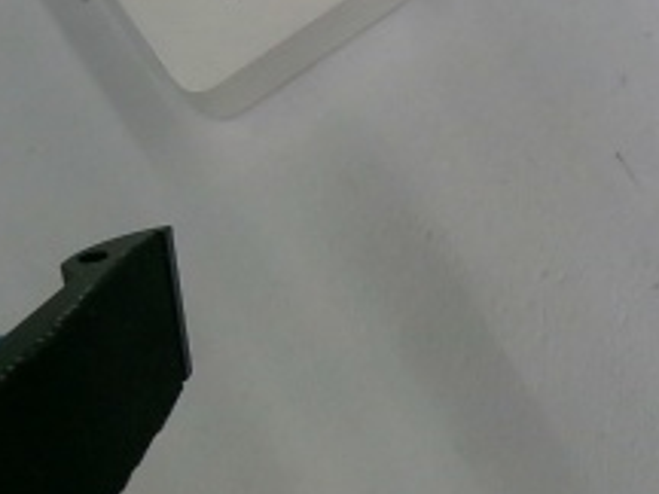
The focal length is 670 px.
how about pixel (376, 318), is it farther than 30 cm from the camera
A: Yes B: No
B
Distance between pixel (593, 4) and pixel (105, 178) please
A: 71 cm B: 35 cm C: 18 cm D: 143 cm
C
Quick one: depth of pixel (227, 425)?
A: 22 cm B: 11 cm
A
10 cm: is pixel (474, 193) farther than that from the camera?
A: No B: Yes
B
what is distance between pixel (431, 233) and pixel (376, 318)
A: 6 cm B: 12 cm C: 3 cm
C
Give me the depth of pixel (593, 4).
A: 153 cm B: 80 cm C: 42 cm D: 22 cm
D
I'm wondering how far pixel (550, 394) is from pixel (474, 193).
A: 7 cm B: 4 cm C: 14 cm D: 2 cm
A
